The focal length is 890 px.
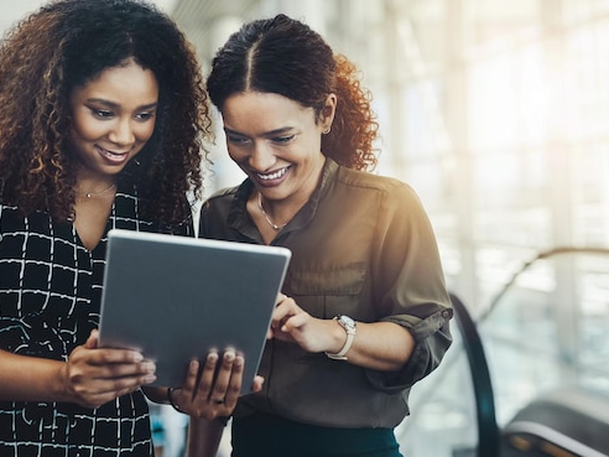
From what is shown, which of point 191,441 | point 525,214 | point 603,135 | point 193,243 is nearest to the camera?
point 193,243

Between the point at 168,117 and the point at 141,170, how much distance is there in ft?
0.32

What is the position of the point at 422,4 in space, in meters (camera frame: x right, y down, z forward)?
(0.91, -1.72, 6.85)

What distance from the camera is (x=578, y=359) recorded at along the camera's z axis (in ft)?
19.0

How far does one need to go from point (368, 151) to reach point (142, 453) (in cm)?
62

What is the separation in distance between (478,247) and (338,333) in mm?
5601

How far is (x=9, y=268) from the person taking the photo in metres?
1.29

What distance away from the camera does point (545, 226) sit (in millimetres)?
6102

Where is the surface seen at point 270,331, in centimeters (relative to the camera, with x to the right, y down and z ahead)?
(-5, 15, 131)

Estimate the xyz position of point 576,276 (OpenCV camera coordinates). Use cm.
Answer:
(178, 32, 582)

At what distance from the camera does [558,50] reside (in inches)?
220

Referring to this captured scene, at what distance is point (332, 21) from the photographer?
3631mm

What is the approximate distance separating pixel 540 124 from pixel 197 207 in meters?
4.70

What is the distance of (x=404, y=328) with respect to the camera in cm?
137

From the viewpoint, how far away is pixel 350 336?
1342 millimetres

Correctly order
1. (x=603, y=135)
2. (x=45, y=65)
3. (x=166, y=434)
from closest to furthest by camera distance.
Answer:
(x=45, y=65), (x=166, y=434), (x=603, y=135)

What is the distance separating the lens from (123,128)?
1.31 metres

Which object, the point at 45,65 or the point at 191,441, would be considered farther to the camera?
the point at 191,441

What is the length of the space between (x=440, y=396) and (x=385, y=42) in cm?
275

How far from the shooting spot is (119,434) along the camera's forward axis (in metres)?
1.41

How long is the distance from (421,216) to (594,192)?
4477mm

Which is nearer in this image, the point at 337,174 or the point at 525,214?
the point at 337,174

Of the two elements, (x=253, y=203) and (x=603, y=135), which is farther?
(x=603, y=135)
